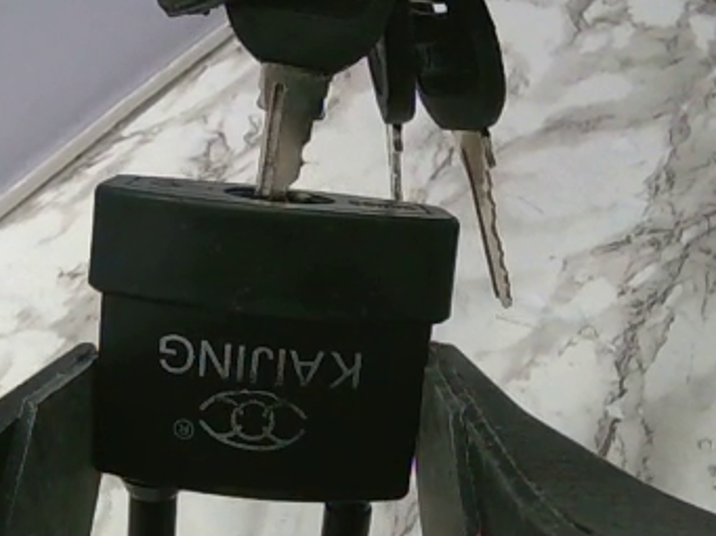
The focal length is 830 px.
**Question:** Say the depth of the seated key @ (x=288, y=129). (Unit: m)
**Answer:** 0.133 metres.

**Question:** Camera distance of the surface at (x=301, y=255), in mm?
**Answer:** 123 millimetres.

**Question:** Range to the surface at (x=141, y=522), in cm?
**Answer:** 13.6 centimetres.

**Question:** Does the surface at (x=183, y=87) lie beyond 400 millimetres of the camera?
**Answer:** Yes.

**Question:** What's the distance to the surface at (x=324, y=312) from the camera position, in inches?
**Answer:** 4.9 inches.

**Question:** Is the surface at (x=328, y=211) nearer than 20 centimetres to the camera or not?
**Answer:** Yes.

